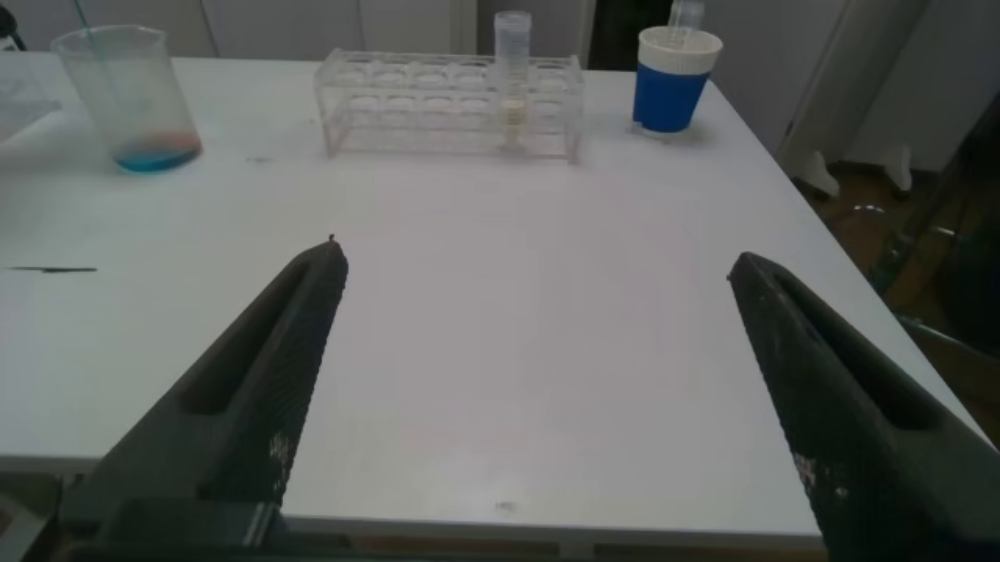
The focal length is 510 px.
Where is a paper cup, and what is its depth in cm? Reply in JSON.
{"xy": [675, 71], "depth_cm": 47.2}
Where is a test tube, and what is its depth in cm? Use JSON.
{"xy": [516, 92], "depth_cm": 45.3}
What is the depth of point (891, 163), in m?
1.77
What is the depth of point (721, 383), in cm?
29.4
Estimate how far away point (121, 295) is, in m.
0.34
